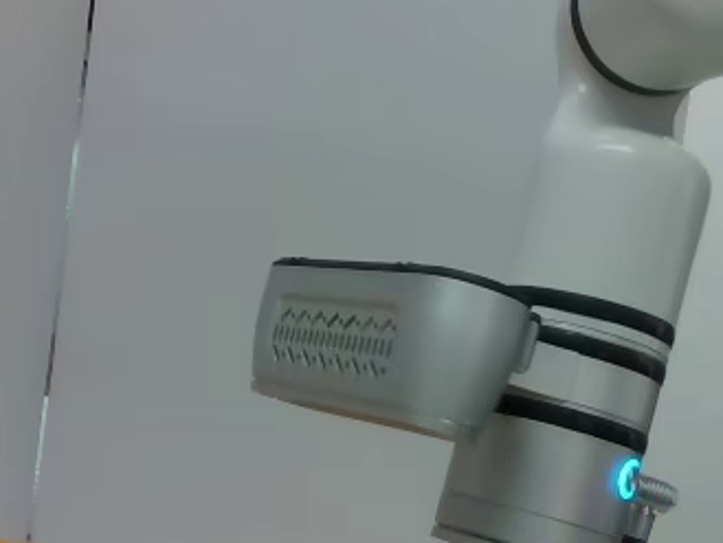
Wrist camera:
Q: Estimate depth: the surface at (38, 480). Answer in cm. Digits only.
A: 91.8
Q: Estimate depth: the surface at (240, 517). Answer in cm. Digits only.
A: 88.4
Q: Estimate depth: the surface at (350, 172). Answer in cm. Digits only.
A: 88.1
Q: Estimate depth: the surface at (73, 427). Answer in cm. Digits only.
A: 91.5
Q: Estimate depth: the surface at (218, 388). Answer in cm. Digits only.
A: 89.3
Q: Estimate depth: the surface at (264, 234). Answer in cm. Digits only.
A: 89.1
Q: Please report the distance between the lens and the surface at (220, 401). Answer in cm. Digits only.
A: 89.2
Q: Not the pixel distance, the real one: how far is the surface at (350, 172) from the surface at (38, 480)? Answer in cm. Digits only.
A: 30.6
